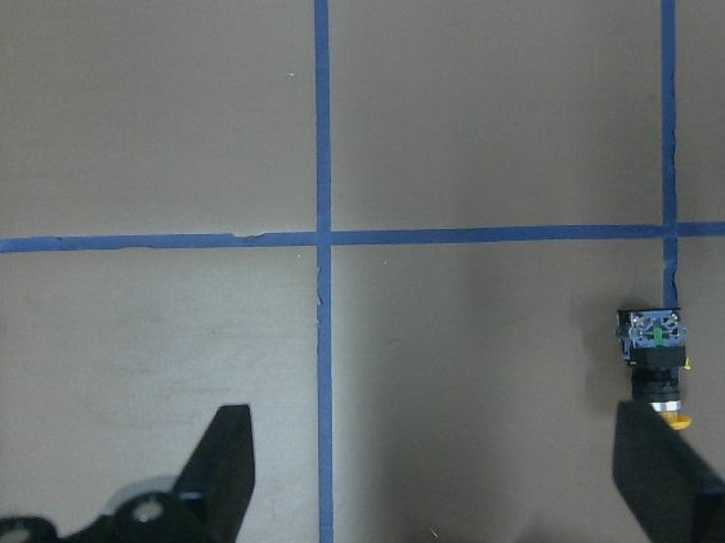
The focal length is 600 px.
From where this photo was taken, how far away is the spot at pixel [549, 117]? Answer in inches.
16.1 inches.
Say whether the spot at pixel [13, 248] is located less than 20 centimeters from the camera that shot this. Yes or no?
No.
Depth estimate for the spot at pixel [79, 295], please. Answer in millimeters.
433 millimeters.
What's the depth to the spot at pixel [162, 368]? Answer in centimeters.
42.9 centimeters.
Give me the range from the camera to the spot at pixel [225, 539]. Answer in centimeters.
11.7 centimeters.
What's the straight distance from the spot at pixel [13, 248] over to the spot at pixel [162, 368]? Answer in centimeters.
13.6 centimeters.
